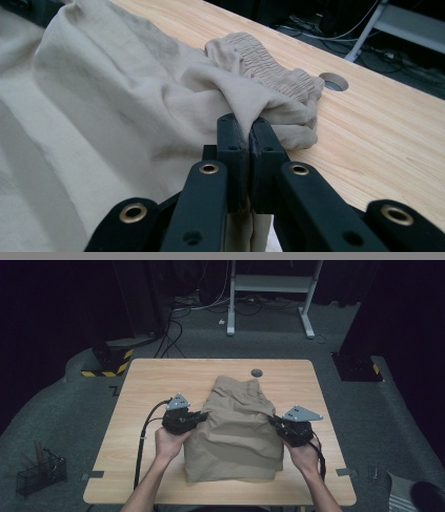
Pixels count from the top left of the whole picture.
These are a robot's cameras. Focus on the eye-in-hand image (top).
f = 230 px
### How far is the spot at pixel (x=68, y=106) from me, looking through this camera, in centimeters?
16 cm

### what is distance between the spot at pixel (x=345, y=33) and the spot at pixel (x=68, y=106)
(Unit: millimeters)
2040 mm

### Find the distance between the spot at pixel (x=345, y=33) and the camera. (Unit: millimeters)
1755 mm

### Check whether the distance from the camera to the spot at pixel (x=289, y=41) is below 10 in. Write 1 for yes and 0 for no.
0

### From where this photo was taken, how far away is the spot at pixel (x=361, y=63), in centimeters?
167 cm

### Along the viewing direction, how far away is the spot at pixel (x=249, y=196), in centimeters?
9 cm

